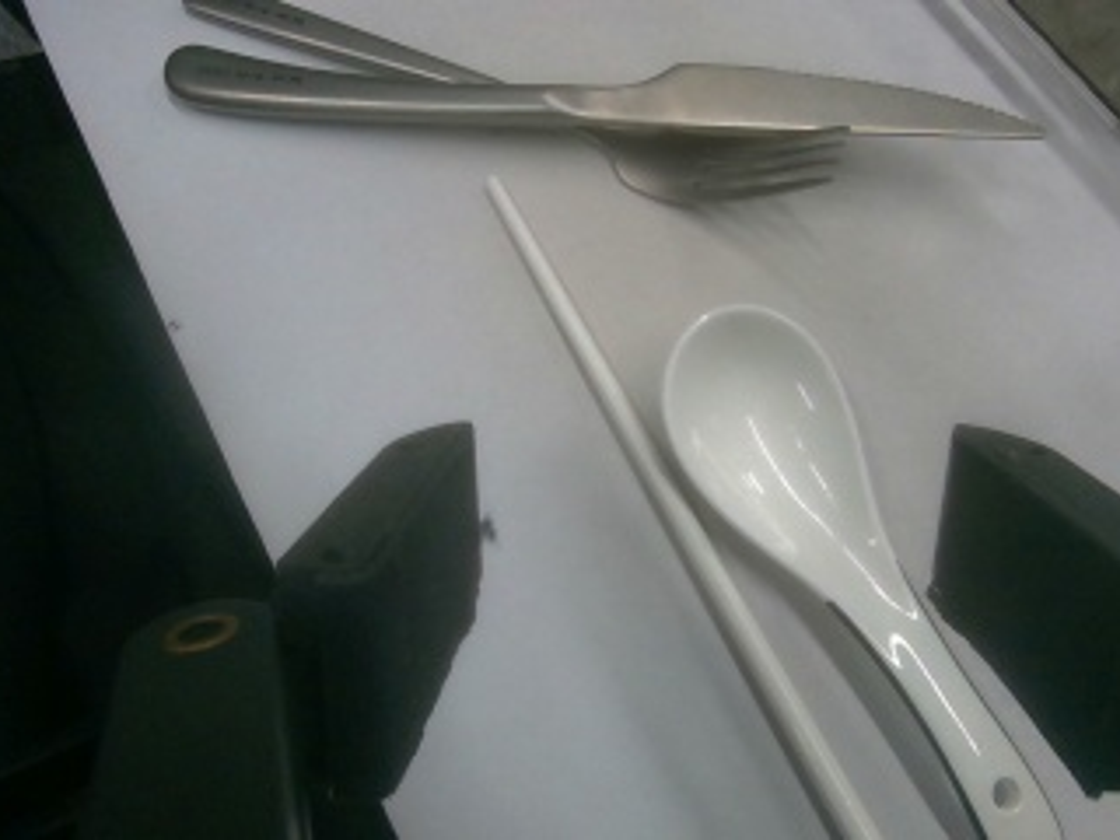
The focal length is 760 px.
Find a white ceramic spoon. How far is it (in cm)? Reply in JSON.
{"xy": [761, 428], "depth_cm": 17.2}
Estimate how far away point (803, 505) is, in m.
0.168
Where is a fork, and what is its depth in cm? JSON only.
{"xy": [684, 169], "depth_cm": 20.5}
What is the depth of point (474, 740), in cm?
15.8
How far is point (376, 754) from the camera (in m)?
0.068
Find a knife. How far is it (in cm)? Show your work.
Pixel: (719, 99)
Edge pixels: (169, 81), (991, 109)
Size in pixels = √((991 - 169)² + (109 - 81)²) = 822 px
True size ≈ 21.5 cm
Distance from the camera = focal length × true size / size in pixels = 760 × 21.5 / 822 = 19.9 cm
